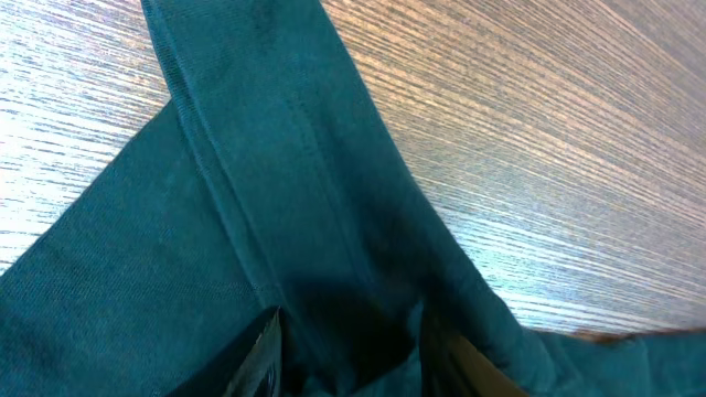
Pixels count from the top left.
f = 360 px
**Tell me the distance from the viewpoint to the spot at (46,269).**
3.1 in.

**Of the spot at (649,382) and the spot at (372,255), which one is farther from the camera?**
The spot at (649,382).

**Give the 3D distance separating the spot at (365,140) and the spot at (462,275).**
2.2 in.

**Report the depth value at the spot at (462,275).**
4.8 in.

**The spot at (365,140) — depth?**
4.3 in.

**camera to the spot at (139,304) distance pls**
3.4 in.

**i need the depth for the spot at (344,20)**
4.3 in.

